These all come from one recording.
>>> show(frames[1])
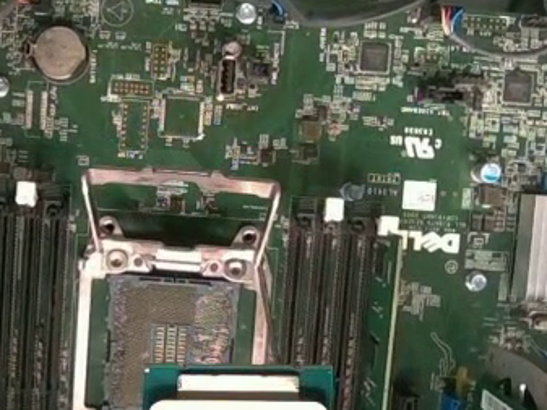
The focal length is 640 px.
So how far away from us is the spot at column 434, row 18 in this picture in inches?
9.7 inches

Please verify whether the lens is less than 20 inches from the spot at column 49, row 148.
yes

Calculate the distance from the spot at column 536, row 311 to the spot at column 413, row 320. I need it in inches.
2.0 inches

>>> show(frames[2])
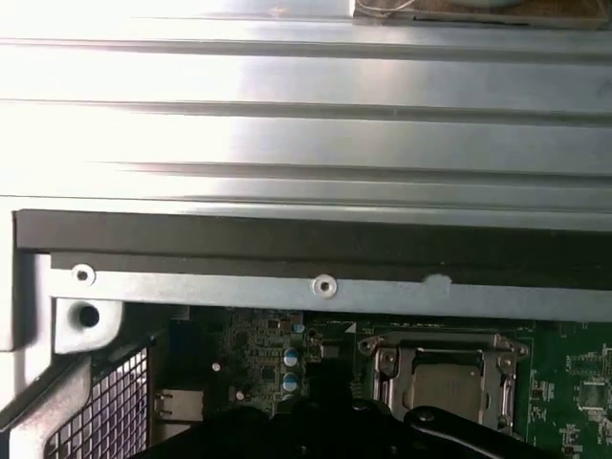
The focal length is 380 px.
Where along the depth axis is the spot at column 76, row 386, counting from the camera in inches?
3.8 inches

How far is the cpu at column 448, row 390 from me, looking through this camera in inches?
8.8 inches

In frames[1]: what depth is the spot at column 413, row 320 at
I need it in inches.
10.6 inches

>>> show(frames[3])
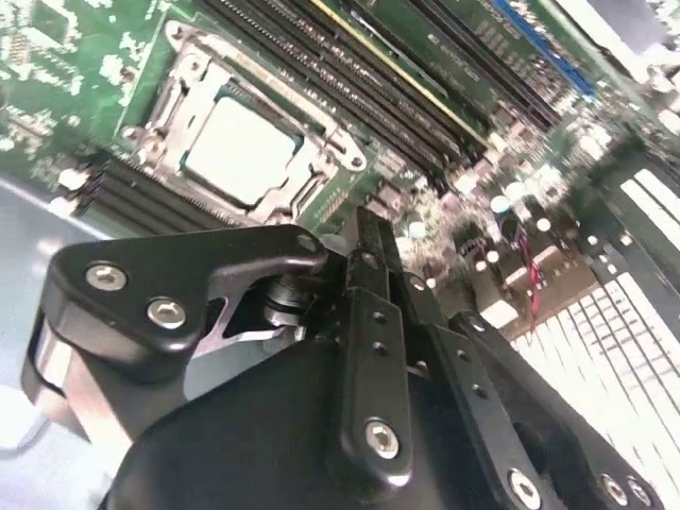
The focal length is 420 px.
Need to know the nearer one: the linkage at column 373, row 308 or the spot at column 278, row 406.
the spot at column 278, row 406

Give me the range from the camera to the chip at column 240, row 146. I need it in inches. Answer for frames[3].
7.7 inches

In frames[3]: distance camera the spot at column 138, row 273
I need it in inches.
2.9 inches

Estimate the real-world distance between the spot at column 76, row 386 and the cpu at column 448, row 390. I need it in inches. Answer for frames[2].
7.9 inches

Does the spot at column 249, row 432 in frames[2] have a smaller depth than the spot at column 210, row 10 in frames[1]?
yes

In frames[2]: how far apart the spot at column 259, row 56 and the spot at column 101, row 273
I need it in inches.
8.3 inches

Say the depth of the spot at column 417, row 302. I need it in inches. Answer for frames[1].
10.6 inches

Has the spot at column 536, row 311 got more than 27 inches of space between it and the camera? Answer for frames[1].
no

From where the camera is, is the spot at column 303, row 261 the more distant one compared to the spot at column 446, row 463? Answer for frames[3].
yes

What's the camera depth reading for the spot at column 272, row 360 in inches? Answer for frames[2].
9.1 inches

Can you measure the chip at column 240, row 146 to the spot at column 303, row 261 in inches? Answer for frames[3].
4.3 inches

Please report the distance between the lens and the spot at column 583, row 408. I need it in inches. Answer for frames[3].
6.7 inches

